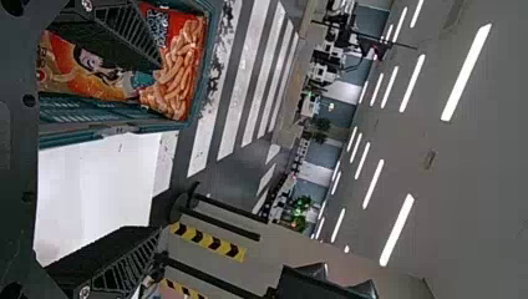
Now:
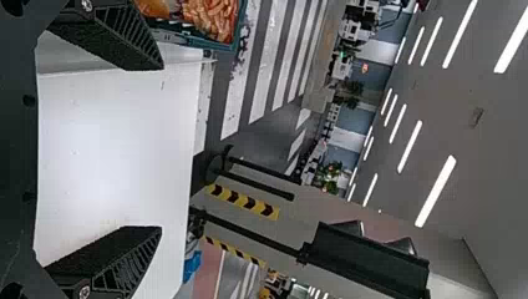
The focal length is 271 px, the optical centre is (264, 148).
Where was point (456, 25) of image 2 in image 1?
[409, 74]
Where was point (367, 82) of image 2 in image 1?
[334, 120]
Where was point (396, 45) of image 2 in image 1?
[360, 87]
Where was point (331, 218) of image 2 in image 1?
[296, 260]
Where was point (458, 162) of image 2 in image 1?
[416, 201]
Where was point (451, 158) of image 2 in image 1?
[409, 197]
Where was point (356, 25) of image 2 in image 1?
[323, 68]
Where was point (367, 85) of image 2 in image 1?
[334, 122]
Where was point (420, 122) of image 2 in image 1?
[382, 161]
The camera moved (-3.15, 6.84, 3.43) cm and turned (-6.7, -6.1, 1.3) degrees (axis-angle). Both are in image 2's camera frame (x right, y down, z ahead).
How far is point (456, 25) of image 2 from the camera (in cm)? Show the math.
Same point in image 1: (409, 74)
Lens distortion: small
With the camera's turn undone = (409, 74) rotated by (6.7, 6.1, -1.3) degrees = (454, 28)
Shift in y = 28 − 25 = 3 px, too small to triangulate
Depth by eye ≈ 562.1 cm
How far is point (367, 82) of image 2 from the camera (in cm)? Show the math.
Same point in image 1: (334, 120)
Lens distortion: small
With the camera's turn undone = (334, 120) rotated by (6.7, 6.1, -1.3) degrees = (366, 84)
Shift in y = 84 − 82 = 2 px, too small to triangulate
Depth by eye ≈ 1443.0 cm
